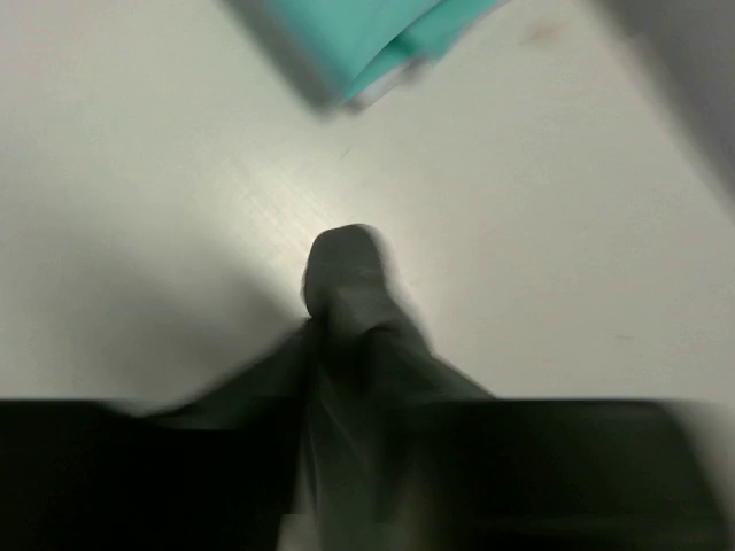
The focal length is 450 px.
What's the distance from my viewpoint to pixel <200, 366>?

Close to 30.6 centimetres.

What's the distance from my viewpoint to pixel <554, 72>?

Close to 38.4 centimetres.

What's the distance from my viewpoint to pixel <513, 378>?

Close to 37.6 centimetres.

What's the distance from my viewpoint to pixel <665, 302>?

Close to 42.1 centimetres.

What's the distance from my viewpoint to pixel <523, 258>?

Close to 37.7 centimetres.

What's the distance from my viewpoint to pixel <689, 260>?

Close to 43.0 centimetres.

